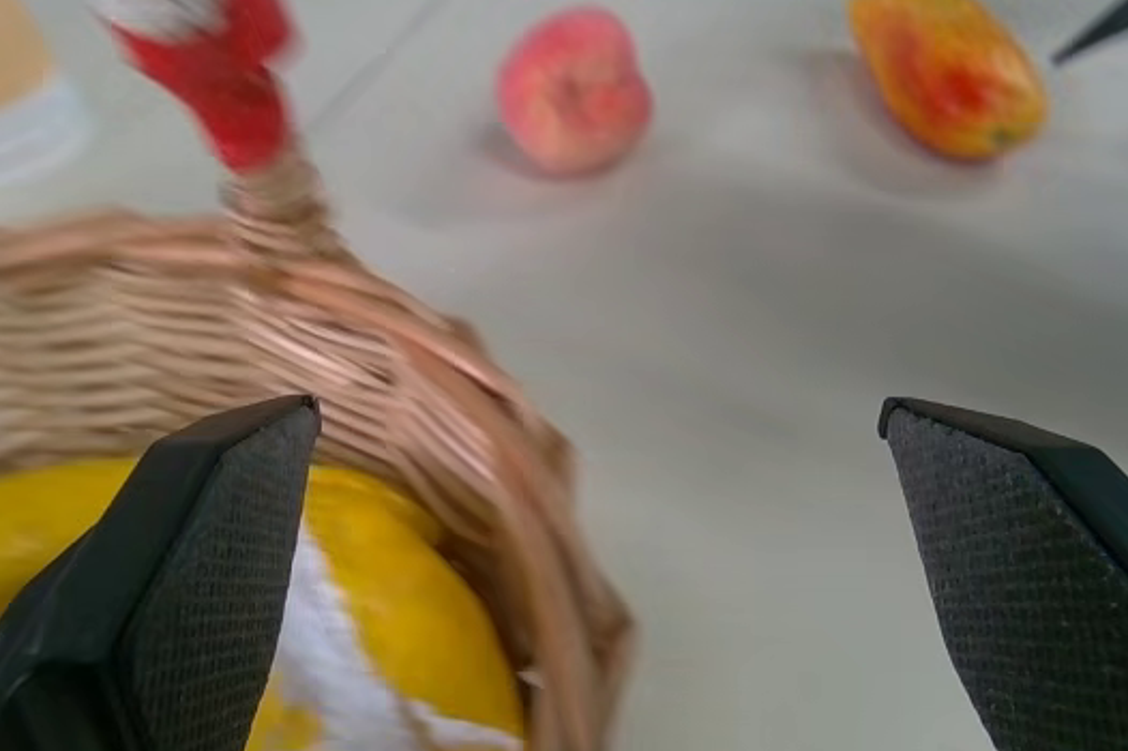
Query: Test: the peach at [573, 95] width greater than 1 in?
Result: yes
